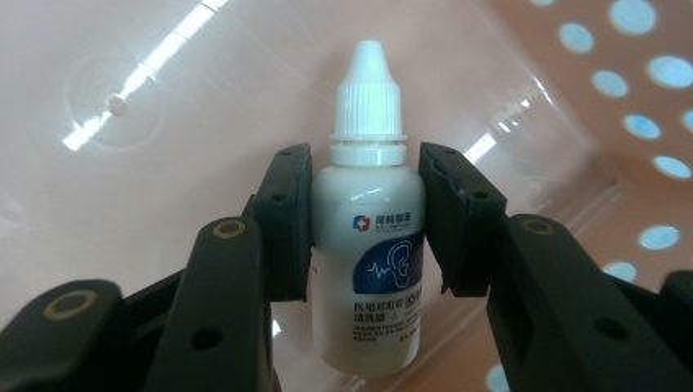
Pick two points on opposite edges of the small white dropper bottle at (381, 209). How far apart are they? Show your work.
Actual size: about 2.7 cm
Edges: (313, 206), (424, 211)
Apparent size = sqrt((424 - 313)^2 + (211 - 206)^2) = 111 px
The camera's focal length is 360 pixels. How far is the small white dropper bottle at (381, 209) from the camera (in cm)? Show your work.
Distance from the camera = focal length * actual size / apparent size = 360 * 2.7 / 111 = 8.8 cm
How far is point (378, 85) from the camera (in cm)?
7.7
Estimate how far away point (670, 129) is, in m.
0.085
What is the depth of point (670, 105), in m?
0.080
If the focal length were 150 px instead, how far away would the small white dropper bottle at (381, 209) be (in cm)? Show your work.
Distance from the camera = focal length * actual size / apparent size = 150 * 2.7 / 111 = 3.6 cm
